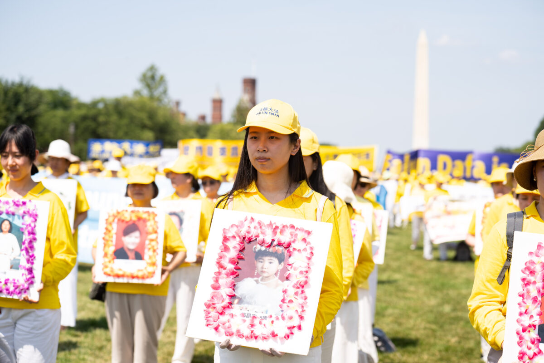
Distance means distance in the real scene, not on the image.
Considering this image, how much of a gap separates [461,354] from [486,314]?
205 inches

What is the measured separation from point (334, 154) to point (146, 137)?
6348 cm

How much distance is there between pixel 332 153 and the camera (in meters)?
18.5

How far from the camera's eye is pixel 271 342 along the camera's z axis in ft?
7.91

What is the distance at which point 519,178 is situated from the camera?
2562 mm

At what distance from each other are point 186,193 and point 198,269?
2.97 feet

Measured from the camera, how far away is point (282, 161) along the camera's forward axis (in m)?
2.68

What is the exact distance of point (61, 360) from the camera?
21.4 feet

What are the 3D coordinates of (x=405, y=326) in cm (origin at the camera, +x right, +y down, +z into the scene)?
(210, 229, 866)

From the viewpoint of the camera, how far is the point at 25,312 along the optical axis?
366 centimetres

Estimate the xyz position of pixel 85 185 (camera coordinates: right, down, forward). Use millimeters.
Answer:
(-4086, 94, 12023)

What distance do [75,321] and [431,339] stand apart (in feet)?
16.6

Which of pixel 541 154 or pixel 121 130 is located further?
pixel 121 130

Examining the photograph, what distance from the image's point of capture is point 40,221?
3633mm

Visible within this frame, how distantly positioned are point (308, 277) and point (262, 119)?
764 mm

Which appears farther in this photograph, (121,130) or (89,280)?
(121,130)

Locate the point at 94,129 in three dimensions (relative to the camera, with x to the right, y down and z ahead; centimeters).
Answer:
(-2417, -709, 7512)

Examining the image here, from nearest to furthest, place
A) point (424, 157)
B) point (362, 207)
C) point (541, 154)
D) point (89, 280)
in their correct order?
point (541, 154) < point (362, 207) < point (89, 280) < point (424, 157)

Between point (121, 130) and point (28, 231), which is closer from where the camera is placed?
point (28, 231)

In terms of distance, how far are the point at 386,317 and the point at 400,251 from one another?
8.97 m

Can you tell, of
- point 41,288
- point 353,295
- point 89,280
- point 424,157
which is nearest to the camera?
point 41,288

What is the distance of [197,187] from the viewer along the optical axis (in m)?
6.49

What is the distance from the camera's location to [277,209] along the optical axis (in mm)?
2715
